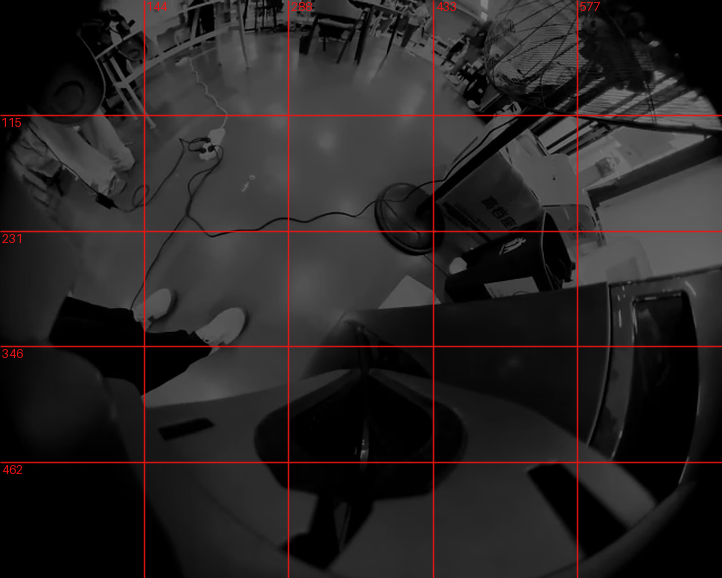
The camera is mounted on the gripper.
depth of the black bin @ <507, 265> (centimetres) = 52.3
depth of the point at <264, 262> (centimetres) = 64.5
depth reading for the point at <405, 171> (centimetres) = 91.2
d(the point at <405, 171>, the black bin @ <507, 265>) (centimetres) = 79.5
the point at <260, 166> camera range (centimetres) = 67.2
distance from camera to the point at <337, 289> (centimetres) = 71.9
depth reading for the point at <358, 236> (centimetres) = 77.6
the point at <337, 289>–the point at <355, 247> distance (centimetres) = 21.0
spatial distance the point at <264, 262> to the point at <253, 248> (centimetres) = 8.1
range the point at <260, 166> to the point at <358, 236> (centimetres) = 62.8
